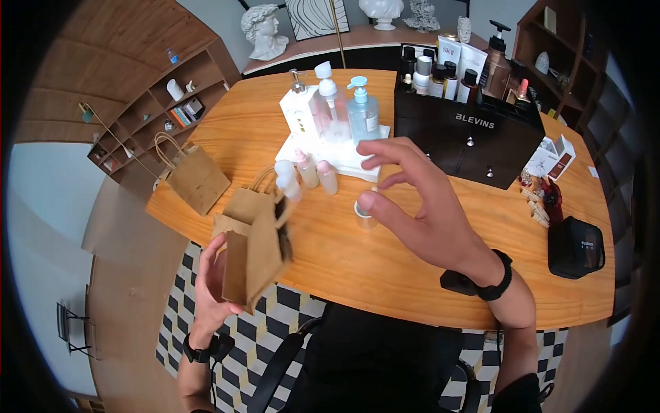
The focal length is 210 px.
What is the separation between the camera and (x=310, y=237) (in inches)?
16.24

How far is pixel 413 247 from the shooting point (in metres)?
0.17

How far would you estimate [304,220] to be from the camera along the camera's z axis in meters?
0.43

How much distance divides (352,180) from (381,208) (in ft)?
0.91

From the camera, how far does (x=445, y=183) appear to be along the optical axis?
15.5 centimetres

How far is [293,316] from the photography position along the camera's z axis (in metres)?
1.02

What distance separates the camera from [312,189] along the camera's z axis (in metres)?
0.47

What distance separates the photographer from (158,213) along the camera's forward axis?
533mm

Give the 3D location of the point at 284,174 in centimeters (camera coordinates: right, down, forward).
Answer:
(-8.6, -6.4, 41.1)

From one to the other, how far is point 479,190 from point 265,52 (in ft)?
6.84

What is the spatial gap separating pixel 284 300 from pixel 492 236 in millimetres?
1043

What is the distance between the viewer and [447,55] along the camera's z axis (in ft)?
0.83

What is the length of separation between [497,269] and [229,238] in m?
0.36

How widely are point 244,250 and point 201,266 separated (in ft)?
0.24

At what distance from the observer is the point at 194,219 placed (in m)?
0.49

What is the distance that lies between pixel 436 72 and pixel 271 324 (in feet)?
4.18

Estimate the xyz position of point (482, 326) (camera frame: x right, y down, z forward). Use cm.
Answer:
(28.1, 21.7, 25.5)

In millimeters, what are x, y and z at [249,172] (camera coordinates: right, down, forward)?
(-202, -87, 513)
